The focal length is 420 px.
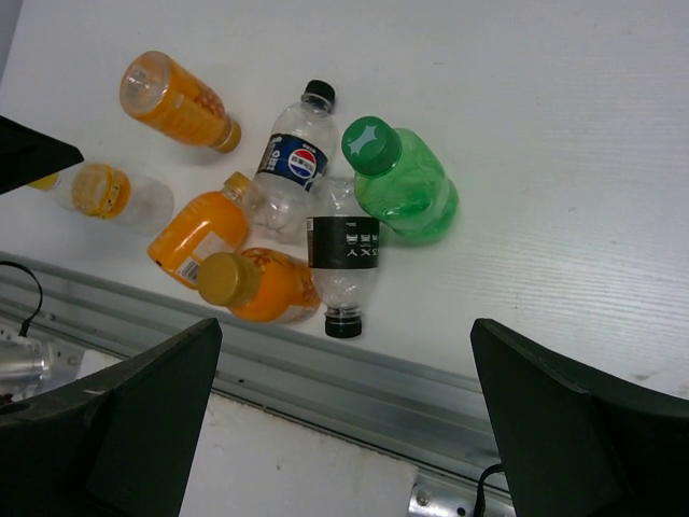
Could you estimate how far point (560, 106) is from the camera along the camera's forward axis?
1.121 feet

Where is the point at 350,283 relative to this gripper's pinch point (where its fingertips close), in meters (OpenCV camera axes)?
(0.002, -0.005, 0.190)

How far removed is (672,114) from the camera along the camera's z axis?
12.26 inches

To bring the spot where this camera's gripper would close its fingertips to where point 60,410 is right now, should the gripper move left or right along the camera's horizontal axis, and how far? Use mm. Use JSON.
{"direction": "left", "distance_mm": 48}

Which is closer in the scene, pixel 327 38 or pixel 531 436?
pixel 531 436

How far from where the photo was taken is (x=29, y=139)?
320 mm

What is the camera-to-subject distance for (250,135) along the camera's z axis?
45.8 centimetres

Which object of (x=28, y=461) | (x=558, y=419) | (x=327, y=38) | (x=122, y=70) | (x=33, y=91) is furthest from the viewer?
(x=33, y=91)

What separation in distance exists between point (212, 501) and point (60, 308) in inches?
12.65

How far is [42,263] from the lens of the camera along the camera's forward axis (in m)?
0.562

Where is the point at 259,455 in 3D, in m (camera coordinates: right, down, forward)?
(-0.084, 0.181, 0.393)

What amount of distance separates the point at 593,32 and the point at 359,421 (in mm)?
378

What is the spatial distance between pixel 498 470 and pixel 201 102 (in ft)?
1.290

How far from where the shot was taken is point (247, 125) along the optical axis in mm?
461

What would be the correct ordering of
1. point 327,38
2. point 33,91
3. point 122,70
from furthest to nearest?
point 33,91 → point 122,70 → point 327,38

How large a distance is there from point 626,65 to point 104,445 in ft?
1.337

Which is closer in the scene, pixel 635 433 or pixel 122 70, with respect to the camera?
pixel 635 433

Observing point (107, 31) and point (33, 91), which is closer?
point (107, 31)

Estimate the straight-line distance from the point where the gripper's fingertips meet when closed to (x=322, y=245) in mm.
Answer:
191

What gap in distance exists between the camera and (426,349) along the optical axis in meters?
0.355

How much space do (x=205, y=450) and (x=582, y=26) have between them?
51.3 cm

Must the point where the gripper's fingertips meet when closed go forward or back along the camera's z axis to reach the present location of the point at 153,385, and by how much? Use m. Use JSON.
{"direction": "back", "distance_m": 0.050}

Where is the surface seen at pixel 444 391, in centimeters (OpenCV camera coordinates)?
(7.7, 10.7, 34.6)

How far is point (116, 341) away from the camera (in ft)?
1.615

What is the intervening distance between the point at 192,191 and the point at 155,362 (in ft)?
1.351

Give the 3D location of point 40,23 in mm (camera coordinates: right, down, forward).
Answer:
(-472, -364, 641)

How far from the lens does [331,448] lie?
368mm
